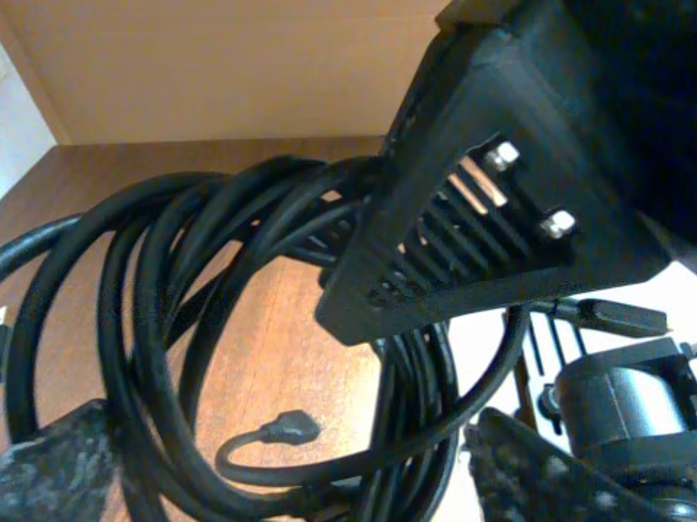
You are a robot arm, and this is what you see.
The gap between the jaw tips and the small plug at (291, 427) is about 34.3 centimetres.
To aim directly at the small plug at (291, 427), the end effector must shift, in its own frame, down.
